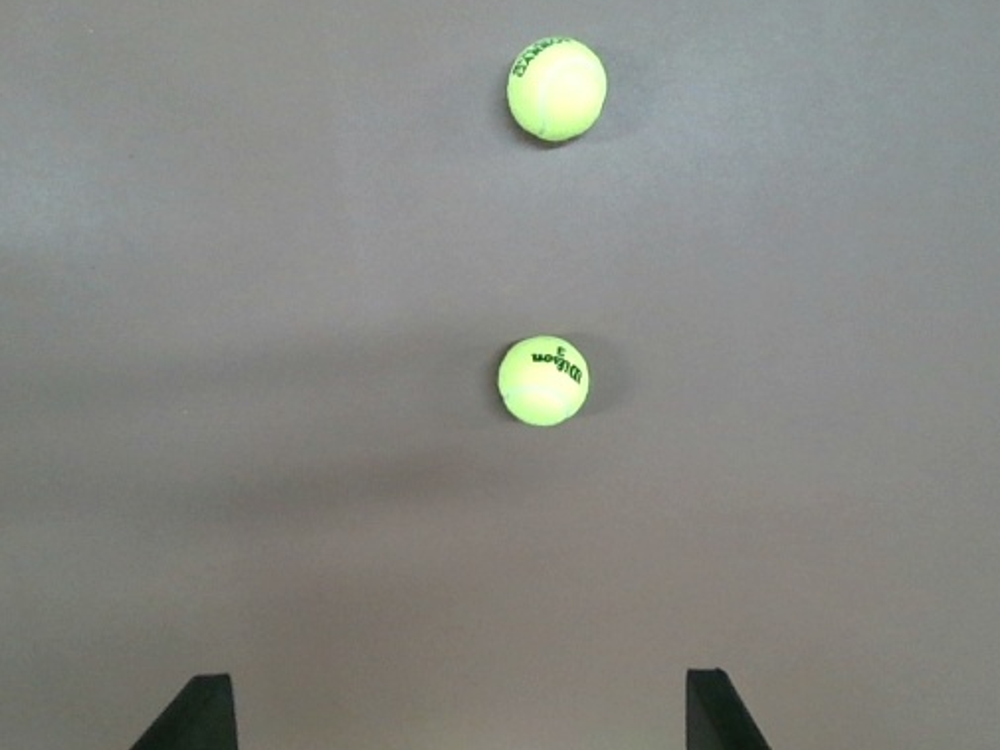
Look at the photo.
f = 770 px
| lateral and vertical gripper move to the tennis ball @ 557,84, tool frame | 4.5 cm to the right, 23.1 cm up. |
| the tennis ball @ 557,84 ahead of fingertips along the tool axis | 37.1 cm. |
